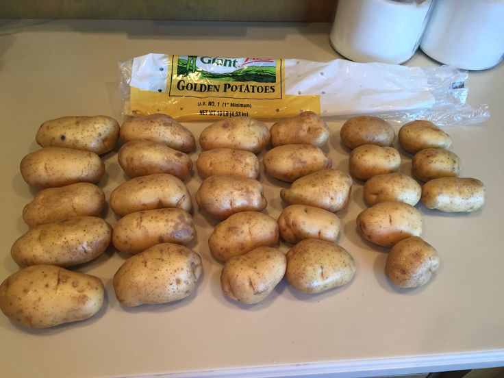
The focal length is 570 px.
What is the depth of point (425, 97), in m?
0.80
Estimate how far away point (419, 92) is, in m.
0.80
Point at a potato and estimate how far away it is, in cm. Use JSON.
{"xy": [63, 242], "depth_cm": 59.7}
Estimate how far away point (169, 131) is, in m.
0.70
